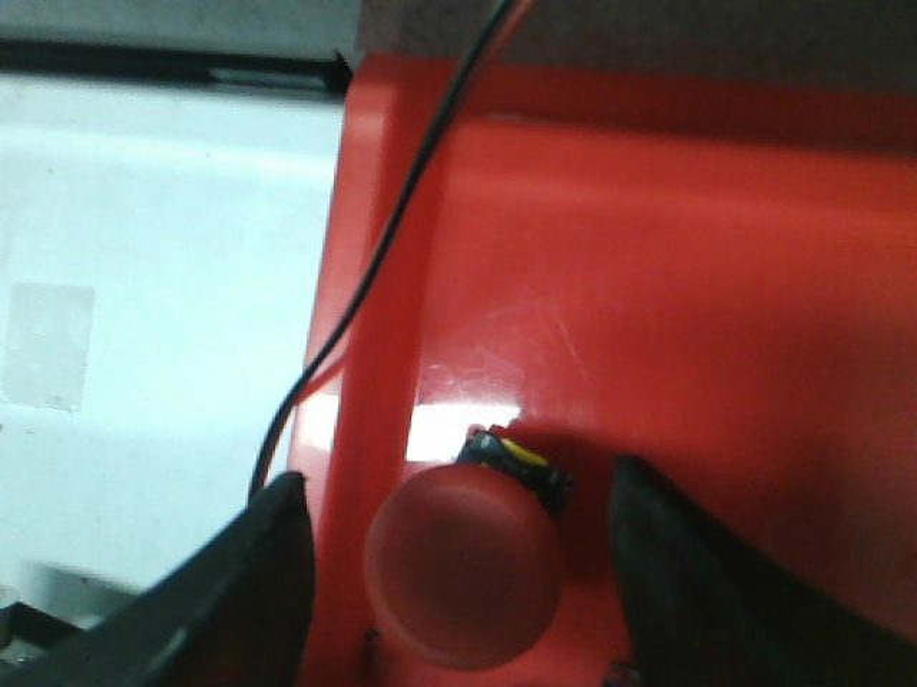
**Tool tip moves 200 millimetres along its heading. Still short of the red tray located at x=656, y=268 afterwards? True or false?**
False.

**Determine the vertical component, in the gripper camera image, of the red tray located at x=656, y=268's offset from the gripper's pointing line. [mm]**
Around 15 millimetres up, I think.

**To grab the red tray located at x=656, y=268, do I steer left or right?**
That's right.

